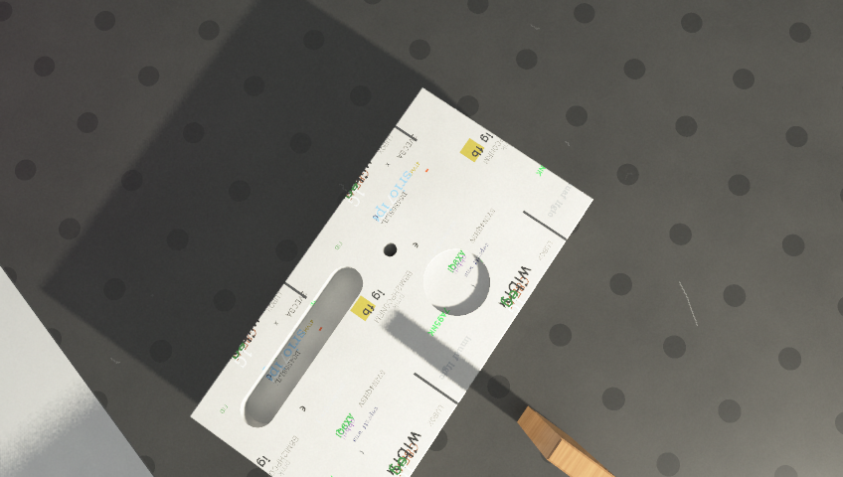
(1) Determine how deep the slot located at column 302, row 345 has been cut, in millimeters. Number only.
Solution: 12
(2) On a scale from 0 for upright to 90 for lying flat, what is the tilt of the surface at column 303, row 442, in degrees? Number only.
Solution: 90
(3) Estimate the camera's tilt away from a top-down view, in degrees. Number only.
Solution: 7
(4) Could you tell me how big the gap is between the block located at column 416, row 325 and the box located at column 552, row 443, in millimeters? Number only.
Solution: 40
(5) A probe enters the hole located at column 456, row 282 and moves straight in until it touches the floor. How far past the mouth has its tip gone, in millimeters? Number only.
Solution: 3
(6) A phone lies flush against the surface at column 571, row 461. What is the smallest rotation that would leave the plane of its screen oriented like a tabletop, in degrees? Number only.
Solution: 0
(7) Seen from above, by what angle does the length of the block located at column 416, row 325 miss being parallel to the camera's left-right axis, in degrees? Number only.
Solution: 56
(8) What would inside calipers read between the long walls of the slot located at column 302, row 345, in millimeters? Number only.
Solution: 18
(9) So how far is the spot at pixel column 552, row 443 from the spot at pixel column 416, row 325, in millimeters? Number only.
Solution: 87
